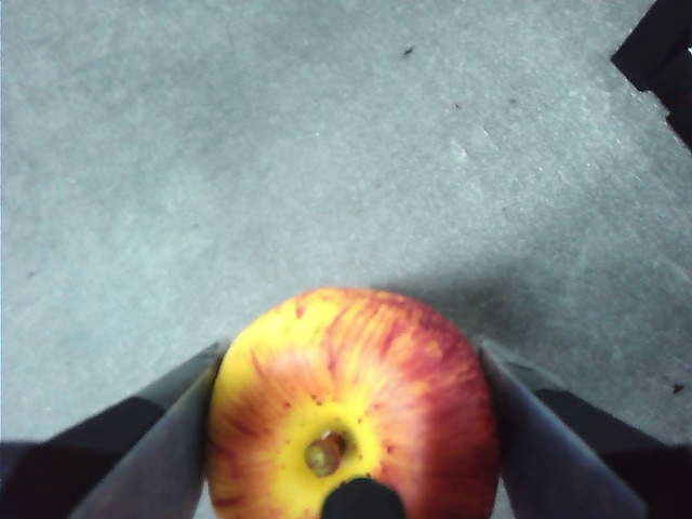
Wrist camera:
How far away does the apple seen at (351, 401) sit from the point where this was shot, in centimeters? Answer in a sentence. The apple seen at (351, 401) lies at roughly 9.4 cm from the camera.
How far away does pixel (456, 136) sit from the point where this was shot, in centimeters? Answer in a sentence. Pixel (456, 136) lies at roughly 17.1 cm from the camera.
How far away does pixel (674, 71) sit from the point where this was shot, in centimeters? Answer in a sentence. Pixel (674, 71) lies at roughly 16.1 cm from the camera.
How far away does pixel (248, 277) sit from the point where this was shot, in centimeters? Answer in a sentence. Pixel (248, 277) lies at roughly 16.6 cm from the camera.
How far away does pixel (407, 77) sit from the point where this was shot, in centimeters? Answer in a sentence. Pixel (407, 77) lies at roughly 17.6 cm from the camera.
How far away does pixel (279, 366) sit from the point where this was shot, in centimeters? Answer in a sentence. Pixel (279, 366) lies at roughly 9.7 cm from the camera.
